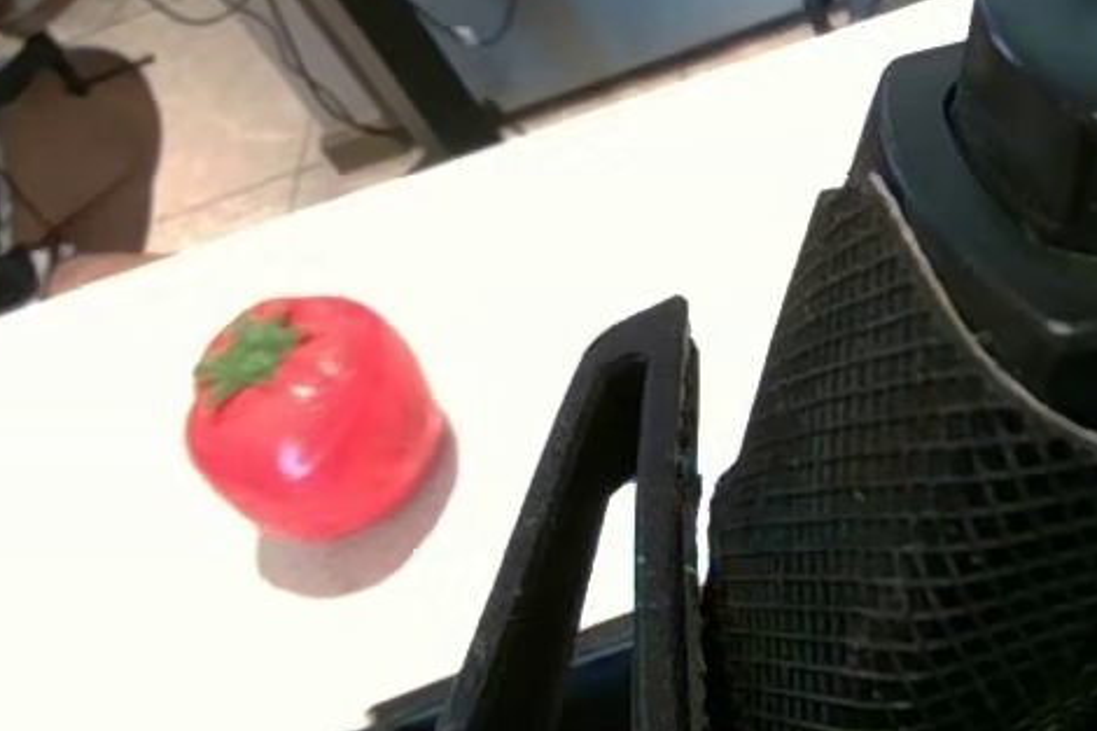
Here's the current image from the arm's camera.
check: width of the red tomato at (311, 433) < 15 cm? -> yes
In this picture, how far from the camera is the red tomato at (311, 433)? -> The camera is 45.3 cm from the red tomato at (311, 433).
